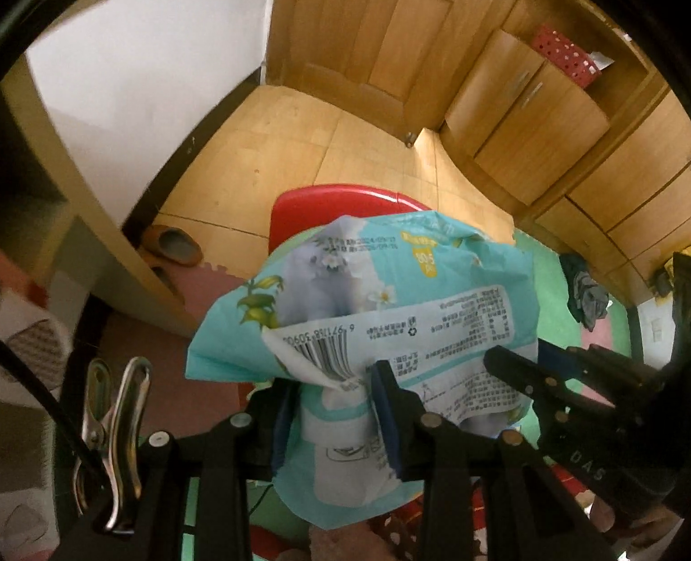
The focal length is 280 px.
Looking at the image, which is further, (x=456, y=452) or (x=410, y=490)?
(x=410, y=490)

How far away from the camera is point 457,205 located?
1104 mm

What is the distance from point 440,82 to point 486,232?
0.681 meters

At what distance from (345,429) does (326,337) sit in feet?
0.122

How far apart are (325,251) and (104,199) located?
0.743m

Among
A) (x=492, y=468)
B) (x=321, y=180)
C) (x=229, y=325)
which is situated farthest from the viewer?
(x=321, y=180)

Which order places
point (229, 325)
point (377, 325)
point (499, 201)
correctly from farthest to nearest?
point (499, 201)
point (377, 325)
point (229, 325)

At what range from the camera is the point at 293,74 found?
113.1cm

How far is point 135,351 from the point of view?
581mm

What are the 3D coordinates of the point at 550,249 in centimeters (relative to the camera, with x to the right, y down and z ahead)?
(113.5, -18.8, 121.2)

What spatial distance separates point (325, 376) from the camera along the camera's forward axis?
0.098 metres

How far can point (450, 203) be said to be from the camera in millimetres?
1095

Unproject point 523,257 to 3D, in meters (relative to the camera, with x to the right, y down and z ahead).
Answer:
(0.118, -0.017, 0.156)

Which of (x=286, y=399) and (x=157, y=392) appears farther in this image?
(x=157, y=392)

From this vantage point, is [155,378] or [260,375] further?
[155,378]

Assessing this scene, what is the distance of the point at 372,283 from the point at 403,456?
0.259ft

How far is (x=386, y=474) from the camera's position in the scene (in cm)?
9.5

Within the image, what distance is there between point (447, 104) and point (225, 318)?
4.796 feet

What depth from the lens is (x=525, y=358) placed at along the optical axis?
13.0cm

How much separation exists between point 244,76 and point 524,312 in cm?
142.5

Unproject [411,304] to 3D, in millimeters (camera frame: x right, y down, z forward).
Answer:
(34, 12, 137)

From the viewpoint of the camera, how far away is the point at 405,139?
118.9 cm

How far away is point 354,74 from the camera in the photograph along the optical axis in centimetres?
101.3
